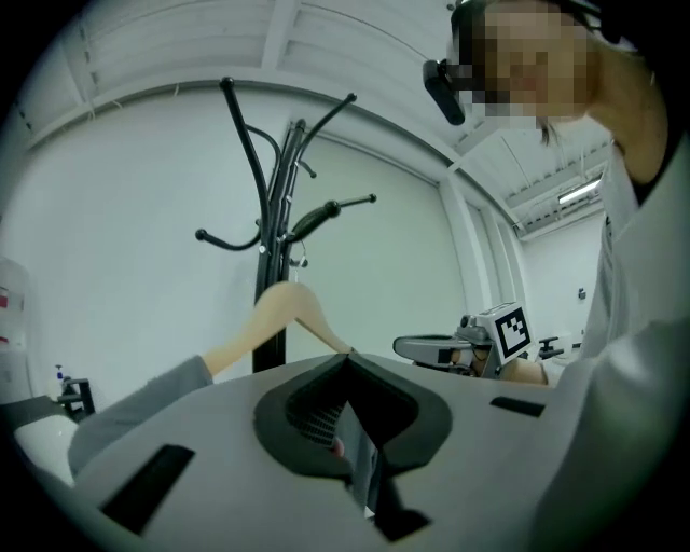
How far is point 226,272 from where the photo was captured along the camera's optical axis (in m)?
0.501

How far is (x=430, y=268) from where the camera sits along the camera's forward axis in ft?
3.684

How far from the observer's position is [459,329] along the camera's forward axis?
221mm

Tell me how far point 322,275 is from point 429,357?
65.0 cm

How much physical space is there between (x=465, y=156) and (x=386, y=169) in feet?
3.131

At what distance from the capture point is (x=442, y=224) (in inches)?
53.50

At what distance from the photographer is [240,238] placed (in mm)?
543

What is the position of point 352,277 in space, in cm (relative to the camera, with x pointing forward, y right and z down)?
(84.9, 3.9, 1.3)

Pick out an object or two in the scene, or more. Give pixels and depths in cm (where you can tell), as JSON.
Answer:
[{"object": "hanger", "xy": [287, 319]}, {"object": "rack", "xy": [283, 217], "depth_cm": 24.9}]

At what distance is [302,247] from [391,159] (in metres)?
1.217

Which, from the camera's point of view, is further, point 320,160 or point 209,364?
point 320,160

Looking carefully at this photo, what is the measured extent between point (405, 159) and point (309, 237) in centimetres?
124.5

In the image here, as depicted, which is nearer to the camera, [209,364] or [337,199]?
[209,364]

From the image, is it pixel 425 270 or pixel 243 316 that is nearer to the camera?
pixel 243 316

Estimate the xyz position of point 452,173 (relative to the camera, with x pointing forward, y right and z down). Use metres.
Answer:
(1.447, 1.205, -1.146)

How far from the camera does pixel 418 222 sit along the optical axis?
120.5cm

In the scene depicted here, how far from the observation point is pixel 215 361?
4.13 inches

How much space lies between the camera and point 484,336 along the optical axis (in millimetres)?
171
